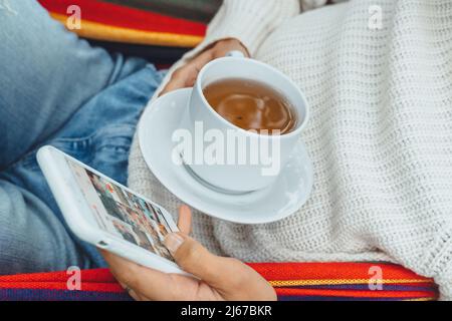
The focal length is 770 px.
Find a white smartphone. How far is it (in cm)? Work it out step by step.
Position in the image: (108, 212)
Endpoints: (37, 157), (185, 273)
Apparent size = √((185 − 37)² + (273 − 157)²) = 188 px
Physical size ≈ 13.6 cm
Distance from the camera = focal length × physical size / apparent size = 770 × 13.6 / 188 = 55.7 cm
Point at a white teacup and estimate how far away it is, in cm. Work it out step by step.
Position in the image: (217, 128)
Endpoints: (218, 190), (259, 62)
Apparent size = √((259 − 218)² + (190 − 62)²) = 134 px
Physical size ≈ 10.7 cm
Distance from the camera = focal length × physical size / apparent size = 770 × 10.7 / 134 = 61.5 cm
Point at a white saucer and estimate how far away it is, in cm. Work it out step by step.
Position in the image: (207, 197)
Endpoints: (139, 132), (297, 209)
Apparent size = √((297 − 139)² + (209 − 132)²) = 176 px
Physical size ≈ 14.8 cm
Distance from the camera = focal length × physical size / apparent size = 770 × 14.8 / 176 = 64.8 cm
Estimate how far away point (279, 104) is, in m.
0.649
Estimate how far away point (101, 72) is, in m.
0.842
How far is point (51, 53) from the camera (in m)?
0.776
